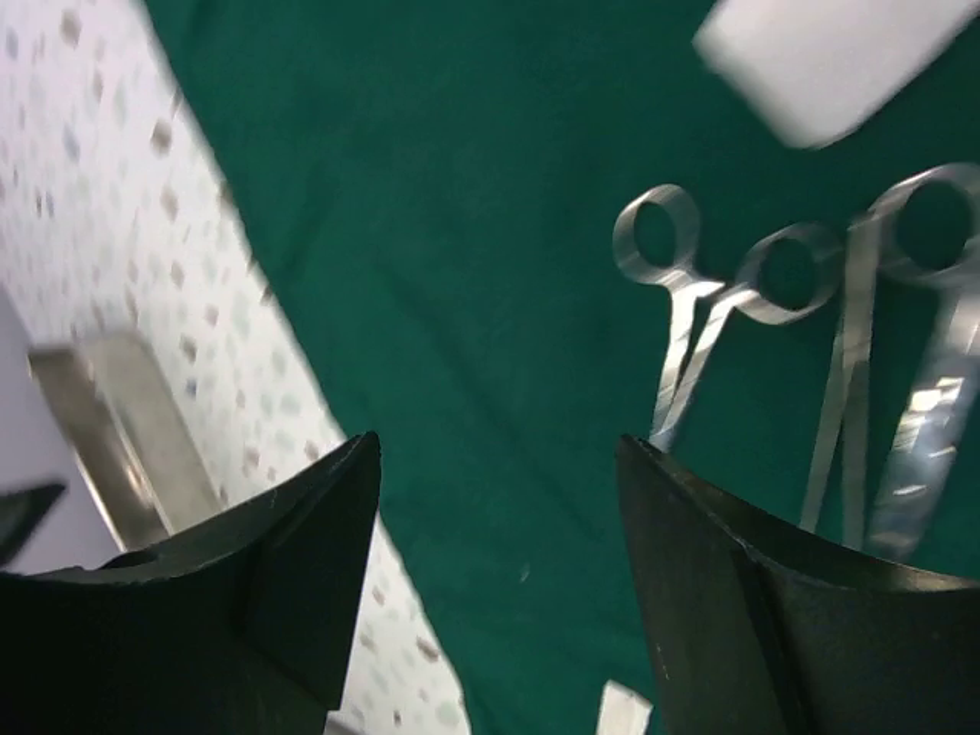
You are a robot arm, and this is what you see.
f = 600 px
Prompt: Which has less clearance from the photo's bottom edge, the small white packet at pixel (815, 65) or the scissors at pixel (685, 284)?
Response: The scissors.

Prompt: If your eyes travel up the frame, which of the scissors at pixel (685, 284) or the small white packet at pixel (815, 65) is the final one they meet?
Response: The small white packet.

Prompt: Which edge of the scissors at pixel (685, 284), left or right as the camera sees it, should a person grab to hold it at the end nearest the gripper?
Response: Left.

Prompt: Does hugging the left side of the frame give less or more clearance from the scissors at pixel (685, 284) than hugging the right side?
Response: More.

